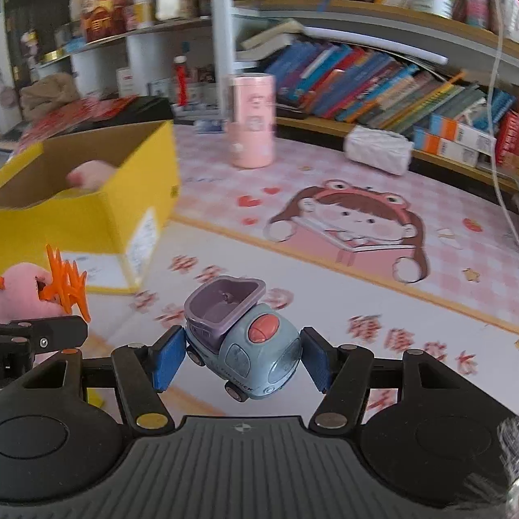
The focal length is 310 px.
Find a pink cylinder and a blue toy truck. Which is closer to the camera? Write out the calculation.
Pink cylinder: pixel (251, 120), depth ~ 44.4 cm
Blue toy truck: pixel (248, 352), depth ~ 11.2 cm
Comparison: 11.2 < 44.4
Closer to the camera: blue toy truck
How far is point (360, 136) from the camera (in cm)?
48.6
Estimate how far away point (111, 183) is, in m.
0.228
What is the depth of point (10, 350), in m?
0.099
